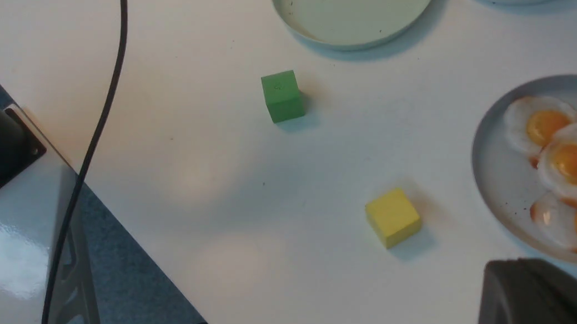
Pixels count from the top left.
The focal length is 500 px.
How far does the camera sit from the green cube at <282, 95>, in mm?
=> 494 mm
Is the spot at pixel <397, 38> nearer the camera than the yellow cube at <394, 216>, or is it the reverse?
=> The yellow cube at <394, 216>
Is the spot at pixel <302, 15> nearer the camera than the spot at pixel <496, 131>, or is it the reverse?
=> The spot at pixel <496, 131>
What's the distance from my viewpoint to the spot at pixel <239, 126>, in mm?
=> 532 mm
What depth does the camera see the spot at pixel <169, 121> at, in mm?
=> 551 mm
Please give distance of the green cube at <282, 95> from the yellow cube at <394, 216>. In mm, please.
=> 164 mm
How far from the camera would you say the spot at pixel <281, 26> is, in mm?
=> 583 mm
